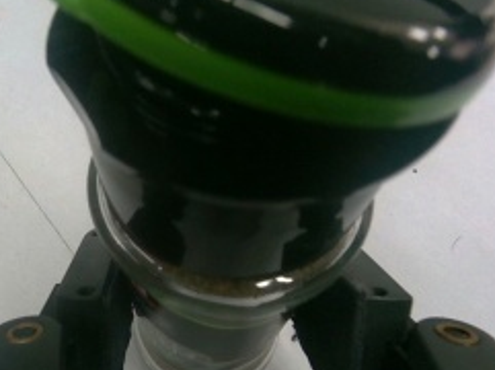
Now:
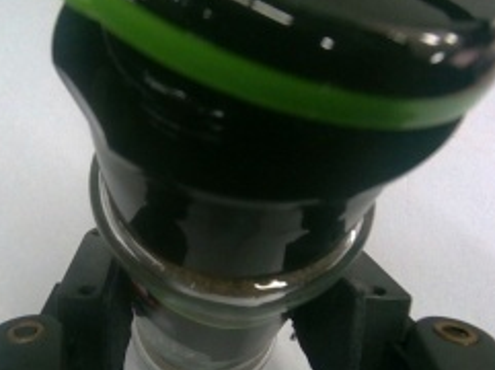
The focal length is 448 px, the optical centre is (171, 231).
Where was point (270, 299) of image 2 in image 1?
on the gripper
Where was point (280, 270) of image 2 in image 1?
on the gripper
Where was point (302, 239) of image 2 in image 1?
on the gripper
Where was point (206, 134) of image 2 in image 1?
on the gripper
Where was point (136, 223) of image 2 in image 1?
on the gripper
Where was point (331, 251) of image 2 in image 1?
on the gripper
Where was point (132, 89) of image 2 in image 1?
on the gripper
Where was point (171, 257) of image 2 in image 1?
on the gripper
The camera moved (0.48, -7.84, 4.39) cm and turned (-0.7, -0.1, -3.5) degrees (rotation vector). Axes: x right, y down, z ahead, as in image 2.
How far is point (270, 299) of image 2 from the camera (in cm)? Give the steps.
Match in image 1: it moves with the camera, so can't triangulate
Estimated depth ≈ 6.3 cm
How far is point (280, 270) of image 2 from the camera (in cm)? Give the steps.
Match in image 1: it moves with the camera, so can't triangulate
Estimated depth ≈ 6.2 cm
